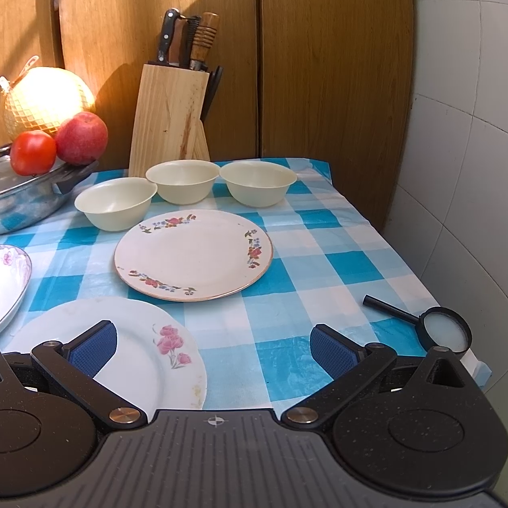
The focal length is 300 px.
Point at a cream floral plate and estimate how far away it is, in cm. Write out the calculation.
Pixel: (186, 256)
Opposite edges: (114, 257), (272, 253)
Span in the image = √((272 - 114)² + (257 - 253)²) = 158 px
True span ≈ 17.1 cm
Distance from the camera = focal length × true span / span in the image = 300 × 17.1 / 158 = 32.5 cm
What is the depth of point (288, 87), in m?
0.51
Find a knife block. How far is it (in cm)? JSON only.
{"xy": [168, 127], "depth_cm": 47.1}
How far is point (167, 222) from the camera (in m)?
0.38
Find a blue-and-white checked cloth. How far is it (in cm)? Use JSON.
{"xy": [331, 259], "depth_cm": 33.1}
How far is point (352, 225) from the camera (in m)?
0.39
